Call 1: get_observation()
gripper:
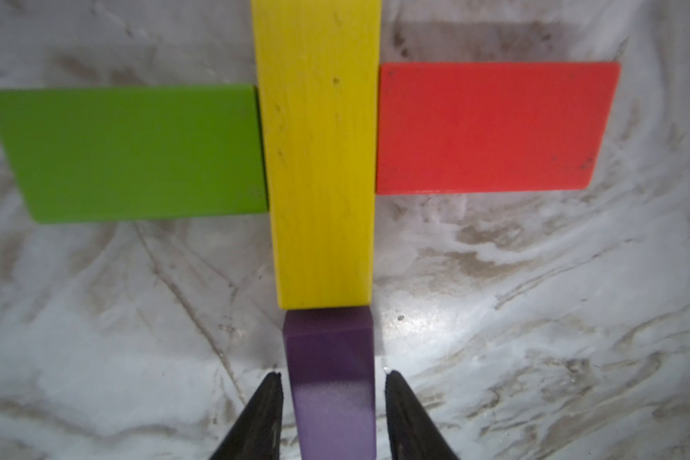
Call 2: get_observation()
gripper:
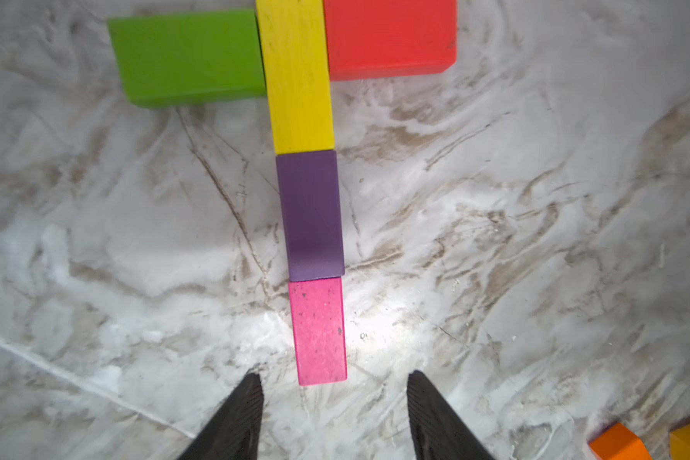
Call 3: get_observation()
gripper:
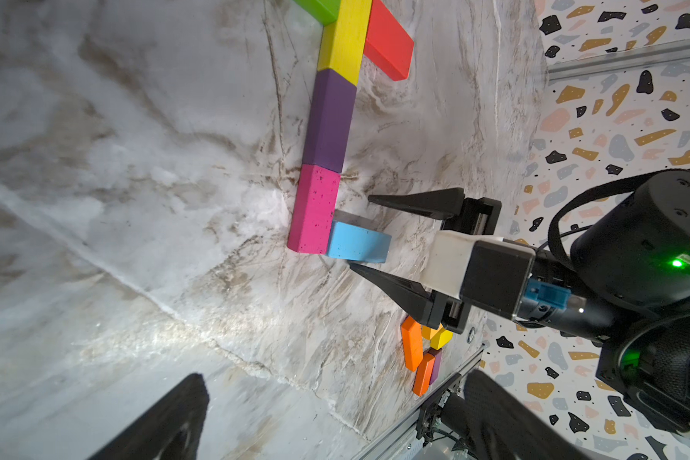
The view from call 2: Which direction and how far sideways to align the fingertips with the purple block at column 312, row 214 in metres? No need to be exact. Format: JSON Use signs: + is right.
{"right_m": -0.01}
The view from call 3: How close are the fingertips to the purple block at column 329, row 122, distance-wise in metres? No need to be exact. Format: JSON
{"result_m": 0.16}
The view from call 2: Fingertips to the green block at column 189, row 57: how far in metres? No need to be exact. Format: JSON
{"result_m": 0.14}
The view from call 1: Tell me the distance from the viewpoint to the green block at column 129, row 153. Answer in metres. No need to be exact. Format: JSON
{"result_m": 0.06}
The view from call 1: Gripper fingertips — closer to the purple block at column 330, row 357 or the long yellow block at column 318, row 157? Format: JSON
{"result": "purple block"}
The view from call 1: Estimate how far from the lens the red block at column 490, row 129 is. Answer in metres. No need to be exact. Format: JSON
{"result_m": 0.07}
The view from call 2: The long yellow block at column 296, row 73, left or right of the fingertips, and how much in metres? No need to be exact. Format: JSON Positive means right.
{"right_m": -0.02}
